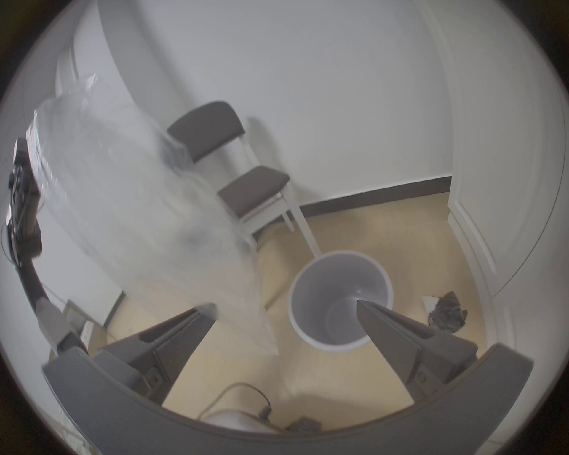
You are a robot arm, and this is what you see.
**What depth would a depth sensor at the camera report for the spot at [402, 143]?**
approx. 511 mm

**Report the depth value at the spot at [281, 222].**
approx. 1052 mm

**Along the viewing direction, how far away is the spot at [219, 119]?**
approx. 526 mm

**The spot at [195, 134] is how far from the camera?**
approx. 521 mm

